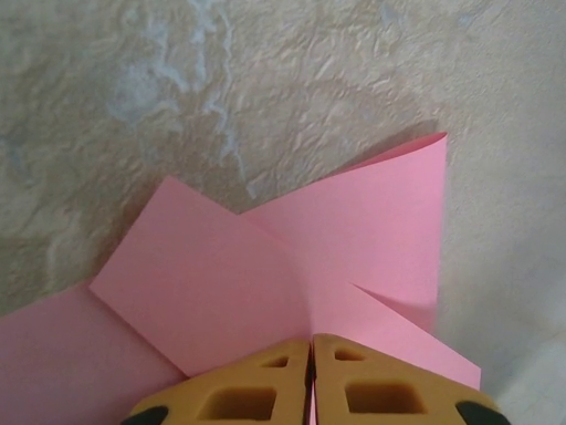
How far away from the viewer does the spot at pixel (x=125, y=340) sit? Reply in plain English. The camera is separated from the spot at pixel (x=125, y=340) by 67 millimeters.
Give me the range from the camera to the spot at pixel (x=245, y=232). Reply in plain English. From the lens, the spot at pixel (x=245, y=232) is about 74 millimeters away.
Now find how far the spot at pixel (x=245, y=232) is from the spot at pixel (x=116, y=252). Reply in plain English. distance from the spot at pixel (x=116, y=252) to the spot at pixel (x=245, y=232) is roughly 21 millimeters
